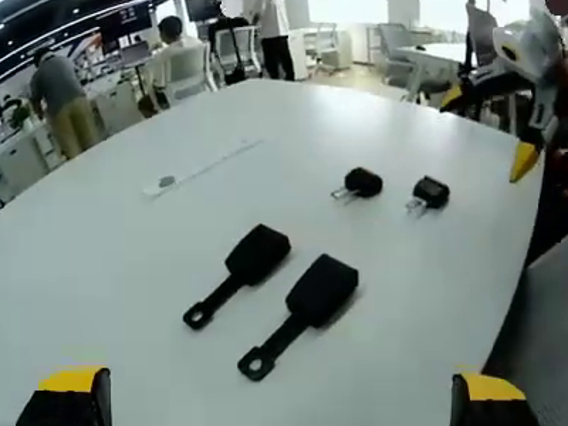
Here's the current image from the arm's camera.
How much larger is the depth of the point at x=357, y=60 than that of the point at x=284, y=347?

approx. 411.5 cm

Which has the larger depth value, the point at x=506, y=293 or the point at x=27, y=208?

the point at x=27, y=208

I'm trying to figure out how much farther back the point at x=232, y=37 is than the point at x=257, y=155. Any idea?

approx. 218.3 cm

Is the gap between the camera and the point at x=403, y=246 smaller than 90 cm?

yes

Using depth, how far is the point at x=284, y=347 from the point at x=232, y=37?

approx. 326.8 cm

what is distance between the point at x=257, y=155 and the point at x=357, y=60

approx. 464.6 cm

